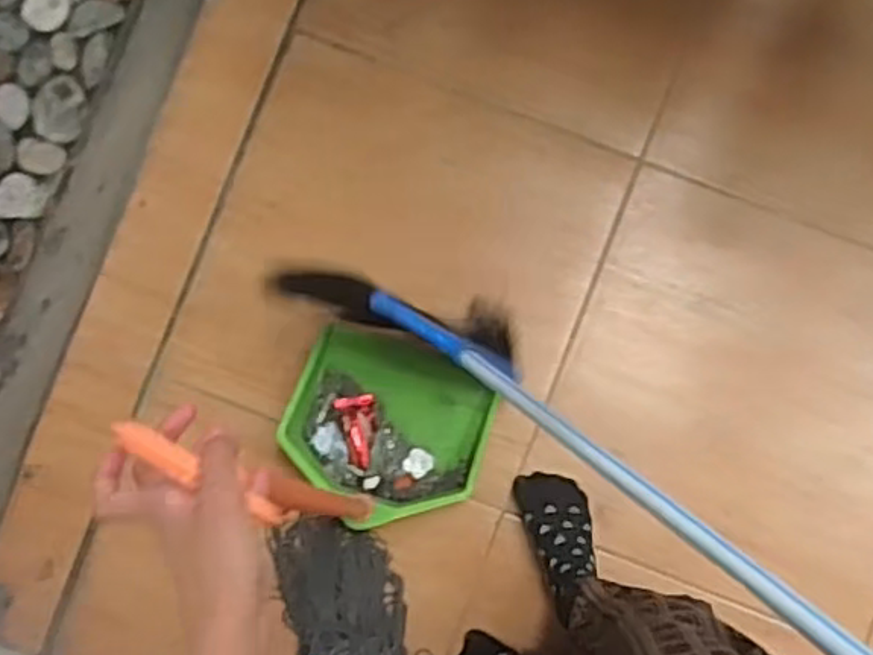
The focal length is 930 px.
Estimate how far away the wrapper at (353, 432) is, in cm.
120.7
